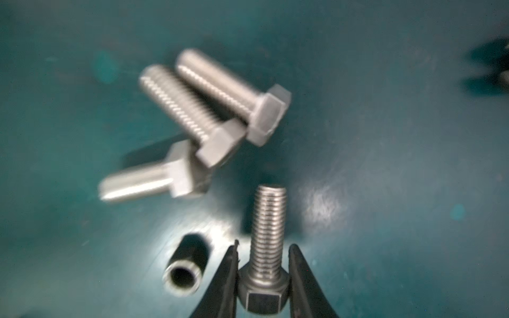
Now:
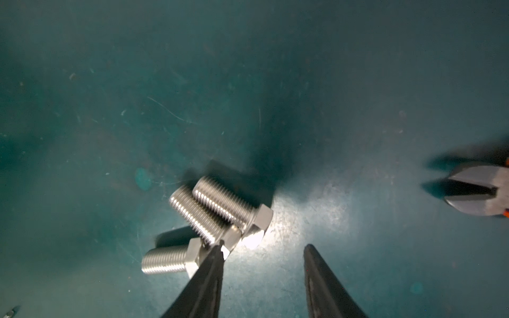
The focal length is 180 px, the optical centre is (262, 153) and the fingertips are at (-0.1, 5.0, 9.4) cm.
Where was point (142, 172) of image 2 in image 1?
[105, 57]
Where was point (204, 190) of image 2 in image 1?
[190, 64]
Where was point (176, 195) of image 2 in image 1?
[151, 74]
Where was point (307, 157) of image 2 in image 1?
[331, 33]
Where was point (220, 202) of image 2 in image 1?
[214, 80]
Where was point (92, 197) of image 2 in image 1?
[27, 98]
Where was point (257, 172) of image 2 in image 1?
[267, 54]
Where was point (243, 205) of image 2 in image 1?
[248, 87]
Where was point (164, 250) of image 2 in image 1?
[135, 168]
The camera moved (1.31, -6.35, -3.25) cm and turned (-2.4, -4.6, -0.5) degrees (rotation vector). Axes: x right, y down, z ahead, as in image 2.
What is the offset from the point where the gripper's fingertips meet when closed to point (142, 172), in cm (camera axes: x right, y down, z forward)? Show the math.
Match in image 1: (105, 57)
Lens distortion: small
With the camera's turn undone = (105, 57) rotated by (2.4, 4.6, 0.5) degrees = (127, 52)
Disparity in y = 52 - 172 = -120 px
Pixels from centre = 52 - 153 = -101 px
Depth = (focal length · move down - pixels from centre · move ahead) / disparity = (180 · (-6.35) - (-101) · (-3.25)) / (-120) = (-1143 - 328.25) / (-120) = -1471.25 / (-120) = 12.3 cm
Right of the camera = (x - centre x) · depth / focal length = (142 - 262) · 12.3 / 180 = -8.2 cm
Down from the camera = (y - centre y) · depth / focal length = (172 - 153) · 12.3 / 180 = 1.3 cm
From the fingertips = (right, down, depth) - fingertips = (-8.2, 1.3, 12.3) - (-0.1, 5.0, 9.4) = (-8.1, -3.7, 2.9) cm
Between the fingers? no
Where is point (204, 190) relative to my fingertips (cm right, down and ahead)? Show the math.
Match in image 1: (190, 64)
Lens distortion: small
With the camera's turn undone = (190, 64) rotated by (2.4, 4.6, 0.5) degrees = (206, 57)
Disparity in y = 57 - 190 = -133 px
Pixels from centre = 57 - 153 = -96 px
Depth = (focal length · move down - pixels from centre · move ahead) / disparity = (180 · (-6.35) - (-96) · (-3.25)) / (-133) = (-1143 - 312) / (-133) = -1455 / (-133) = 10.9 cm
Right of the camera = (x - centre x) · depth / focal length = (204 - 262) · 10.9 / 180 = -3.5 cm
Down from the camera = (y - centre y) · depth / focal length = (190 - 153) · 10.9 / 180 = 2.2 cm
From the fingertips = (right, down, depth) - fingertips = (-3.5, 2.2, 10.9) - (-0.1, 5.0, 9.4) = (-3.4, -2.8, 1.5) cm
Between the fingers? no
